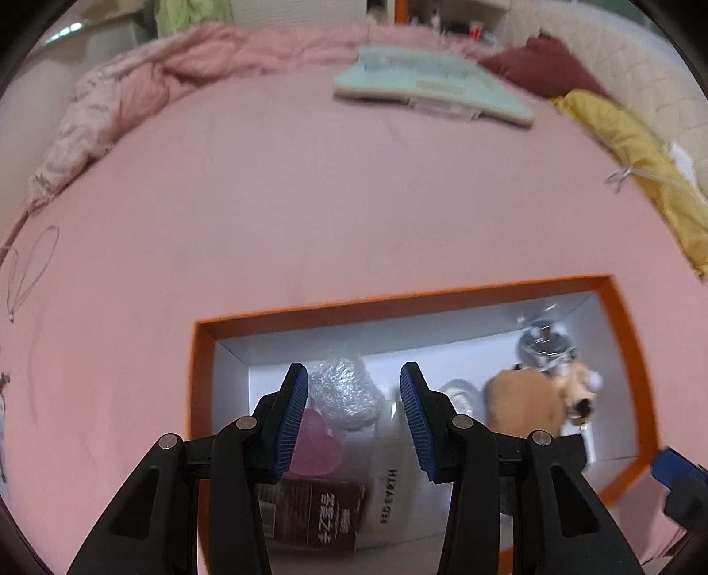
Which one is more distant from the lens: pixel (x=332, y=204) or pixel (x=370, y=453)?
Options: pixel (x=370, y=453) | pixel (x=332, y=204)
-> pixel (x=332, y=204)
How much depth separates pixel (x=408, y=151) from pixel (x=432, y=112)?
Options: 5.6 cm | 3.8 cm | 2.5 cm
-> 5.6 cm
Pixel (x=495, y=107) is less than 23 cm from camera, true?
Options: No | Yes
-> No
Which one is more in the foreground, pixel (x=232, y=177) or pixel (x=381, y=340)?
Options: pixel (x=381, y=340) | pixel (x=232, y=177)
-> pixel (x=381, y=340)
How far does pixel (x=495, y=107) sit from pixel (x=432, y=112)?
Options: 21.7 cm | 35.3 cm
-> 21.7 cm
